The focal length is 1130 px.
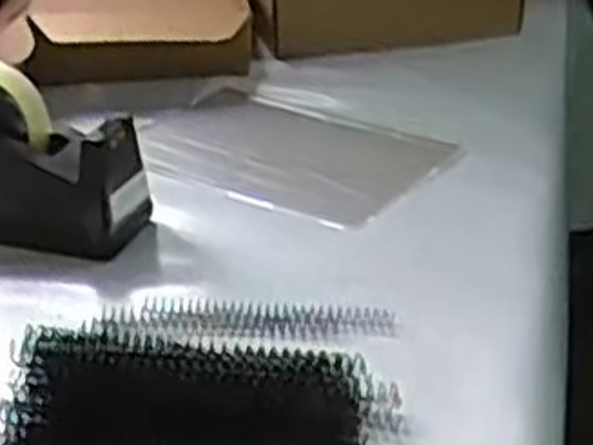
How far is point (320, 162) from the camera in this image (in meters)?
0.964

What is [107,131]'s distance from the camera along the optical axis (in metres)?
0.803

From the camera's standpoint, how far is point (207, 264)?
2.670ft

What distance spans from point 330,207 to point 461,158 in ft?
0.380

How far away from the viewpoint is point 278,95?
1.112 metres

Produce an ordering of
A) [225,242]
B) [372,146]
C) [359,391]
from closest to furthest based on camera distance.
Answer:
1. [359,391]
2. [225,242]
3. [372,146]

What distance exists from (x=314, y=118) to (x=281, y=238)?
241 millimetres

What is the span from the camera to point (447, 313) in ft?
2.432

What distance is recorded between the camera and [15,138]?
839 mm

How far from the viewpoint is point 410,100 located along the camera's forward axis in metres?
1.150

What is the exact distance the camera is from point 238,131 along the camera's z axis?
3.368ft

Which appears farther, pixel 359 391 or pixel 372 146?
pixel 372 146

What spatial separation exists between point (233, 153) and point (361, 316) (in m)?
0.299

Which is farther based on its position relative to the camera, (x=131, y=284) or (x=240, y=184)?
(x=240, y=184)

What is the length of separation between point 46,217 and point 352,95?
15.40 inches

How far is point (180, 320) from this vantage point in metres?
0.736

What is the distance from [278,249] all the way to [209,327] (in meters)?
0.141

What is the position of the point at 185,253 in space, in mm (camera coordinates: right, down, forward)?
(-80, 22, 819)

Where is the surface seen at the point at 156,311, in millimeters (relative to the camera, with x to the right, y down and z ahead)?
(-92, 59, 744)

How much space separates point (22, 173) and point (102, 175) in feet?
0.205

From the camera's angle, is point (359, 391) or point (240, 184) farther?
point (240, 184)

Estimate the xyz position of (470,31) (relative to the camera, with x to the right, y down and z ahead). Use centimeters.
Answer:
(19.3, -21.4, 130.4)

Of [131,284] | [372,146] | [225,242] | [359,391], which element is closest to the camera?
[359,391]
